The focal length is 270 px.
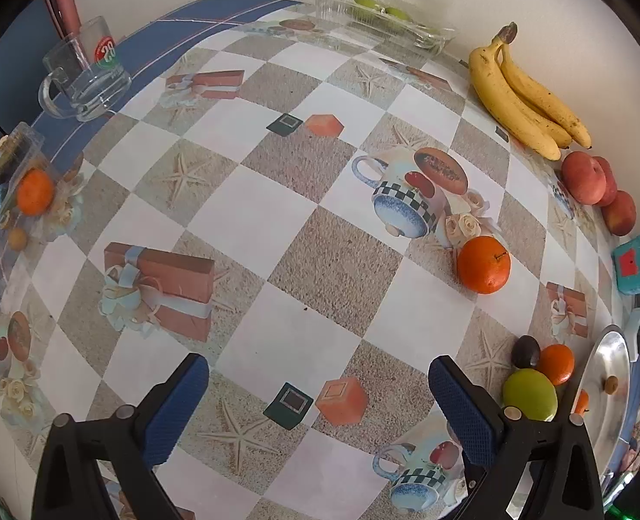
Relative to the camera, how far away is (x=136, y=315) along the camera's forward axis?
13.9cm

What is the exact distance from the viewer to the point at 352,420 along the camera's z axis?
135 millimetres

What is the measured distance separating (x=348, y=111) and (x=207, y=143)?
0.121 m

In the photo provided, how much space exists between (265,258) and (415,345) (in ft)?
0.357

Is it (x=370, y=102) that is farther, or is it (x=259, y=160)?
(x=370, y=102)

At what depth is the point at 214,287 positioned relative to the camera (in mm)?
151

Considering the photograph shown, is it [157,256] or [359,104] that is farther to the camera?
[359,104]

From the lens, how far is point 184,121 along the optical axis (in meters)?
0.188

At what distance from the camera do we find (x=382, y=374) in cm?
14.6

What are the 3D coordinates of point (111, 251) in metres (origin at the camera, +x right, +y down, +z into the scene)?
(-0.150, -0.009, 0.148)

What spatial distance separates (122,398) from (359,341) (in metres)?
0.163

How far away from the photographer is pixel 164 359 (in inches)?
5.25

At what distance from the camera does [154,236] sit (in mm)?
156

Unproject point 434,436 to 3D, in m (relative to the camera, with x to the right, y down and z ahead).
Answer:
(0.077, 0.115, 0.135)

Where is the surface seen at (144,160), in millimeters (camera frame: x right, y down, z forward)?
(-144, -85, 173)

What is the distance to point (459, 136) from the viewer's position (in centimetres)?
21.4

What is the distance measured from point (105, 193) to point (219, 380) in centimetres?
17.6

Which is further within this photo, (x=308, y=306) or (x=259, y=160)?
(x=259, y=160)

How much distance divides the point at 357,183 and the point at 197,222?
0.114 meters

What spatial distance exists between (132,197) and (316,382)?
187mm

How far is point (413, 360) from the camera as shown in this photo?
15.0 cm
